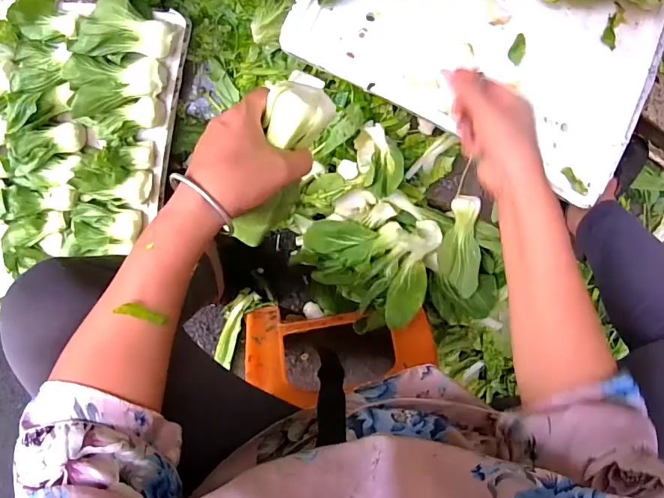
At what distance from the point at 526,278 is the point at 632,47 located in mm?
398

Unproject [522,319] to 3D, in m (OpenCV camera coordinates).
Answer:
(0.155, 0.057, 0.350)

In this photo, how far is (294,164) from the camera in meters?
0.330

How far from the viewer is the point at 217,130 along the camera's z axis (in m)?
0.320

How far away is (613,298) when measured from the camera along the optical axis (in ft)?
1.610

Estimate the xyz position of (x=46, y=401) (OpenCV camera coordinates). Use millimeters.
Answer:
(-190, 101, 253)

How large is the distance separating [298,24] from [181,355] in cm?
36.4

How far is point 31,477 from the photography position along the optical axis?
215 mm

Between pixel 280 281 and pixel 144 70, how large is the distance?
410mm

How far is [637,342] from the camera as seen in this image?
1.379ft

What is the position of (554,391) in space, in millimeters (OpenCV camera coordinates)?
(176, 113, 325)

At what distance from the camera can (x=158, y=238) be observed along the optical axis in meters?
0.288

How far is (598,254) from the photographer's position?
0.540 m

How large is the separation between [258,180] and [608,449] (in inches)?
11.66

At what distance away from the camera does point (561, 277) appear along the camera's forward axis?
0.328 m

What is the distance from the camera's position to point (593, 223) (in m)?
0.572
